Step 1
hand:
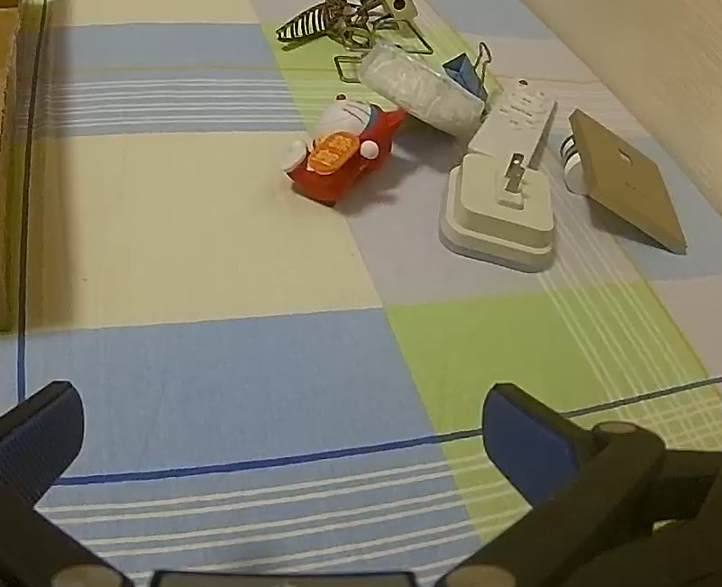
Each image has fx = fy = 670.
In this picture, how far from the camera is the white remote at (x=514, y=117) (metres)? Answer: 0.444 m, roughly.
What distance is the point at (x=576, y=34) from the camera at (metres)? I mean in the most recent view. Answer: Estimated at 0.579 m.
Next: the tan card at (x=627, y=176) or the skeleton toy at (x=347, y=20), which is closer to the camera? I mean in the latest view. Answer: That would be the tan card.
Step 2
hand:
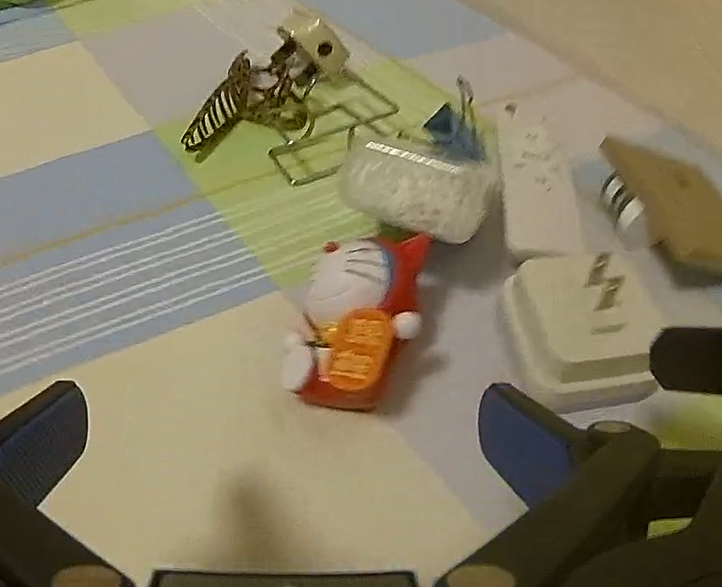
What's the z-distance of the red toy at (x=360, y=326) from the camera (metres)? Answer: Close to 0.230 m.
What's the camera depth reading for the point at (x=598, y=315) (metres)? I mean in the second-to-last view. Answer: 0.357 m or so.
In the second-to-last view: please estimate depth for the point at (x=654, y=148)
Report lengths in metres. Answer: 0.493 m or so.
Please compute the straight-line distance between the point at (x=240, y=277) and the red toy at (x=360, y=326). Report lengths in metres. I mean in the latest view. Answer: 0.084 m
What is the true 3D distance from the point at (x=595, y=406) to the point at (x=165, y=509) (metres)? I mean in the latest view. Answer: It comes to 0.167 m.
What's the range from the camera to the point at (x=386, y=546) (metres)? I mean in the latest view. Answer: I'd estimate 0.216 m.
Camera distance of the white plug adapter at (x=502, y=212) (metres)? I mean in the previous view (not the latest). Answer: About 0.355 m.
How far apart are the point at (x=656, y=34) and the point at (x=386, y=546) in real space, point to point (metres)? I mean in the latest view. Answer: Approximately 0.360 m.
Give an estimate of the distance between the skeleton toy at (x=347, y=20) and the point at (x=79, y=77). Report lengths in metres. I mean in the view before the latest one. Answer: That's roughly 0.211 m.
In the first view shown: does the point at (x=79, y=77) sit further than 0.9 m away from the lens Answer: no
